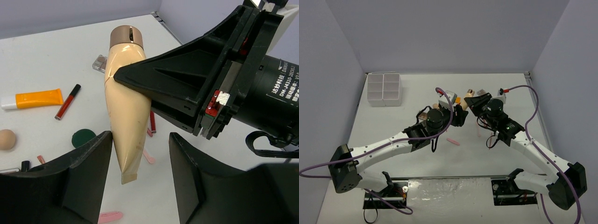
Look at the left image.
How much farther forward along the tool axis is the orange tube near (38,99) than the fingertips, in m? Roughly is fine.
0.20 m

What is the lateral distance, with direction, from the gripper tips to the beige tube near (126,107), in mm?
left by 11 mm

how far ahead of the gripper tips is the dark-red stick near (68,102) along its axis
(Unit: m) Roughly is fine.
0.21 m

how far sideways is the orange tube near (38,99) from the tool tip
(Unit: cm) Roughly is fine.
left by 24 cm

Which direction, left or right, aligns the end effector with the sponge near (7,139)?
left

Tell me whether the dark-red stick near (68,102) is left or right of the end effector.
left

